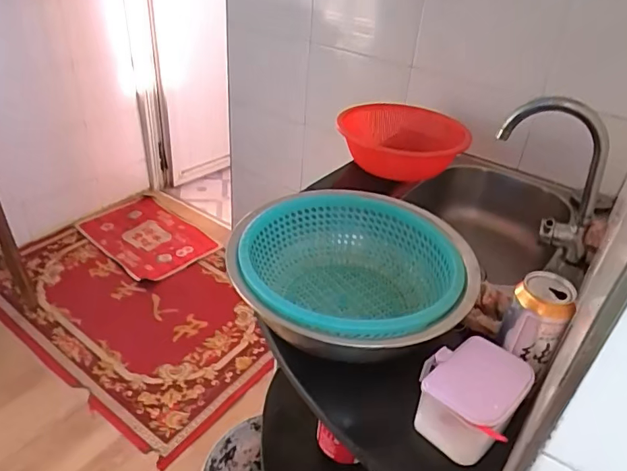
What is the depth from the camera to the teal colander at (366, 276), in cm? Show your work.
Edge pixels: (238, 246), (466, 286)
Real span across the line of sight ≈ 33.4 cm
Span in pixels = √((466 − 238)² + (286 − 246)²) = 231 px
Focal length ≈ 490 px
Distance from the camera = focal length × real span / span in pixels = 490 × 33.4 / 231 = 70.8 cm
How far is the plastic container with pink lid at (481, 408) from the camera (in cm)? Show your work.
Edge pixels: (493, 343), (440, 451)
Real span across the line of sight ≈ 13.7 cm
Span in pixels = √((493 − 440)² + (451 − 343)²) = 120 px
Distance from the camera = focal length × real span / span in pixels = 490 × 13.7 / 120 = 55.9 cm
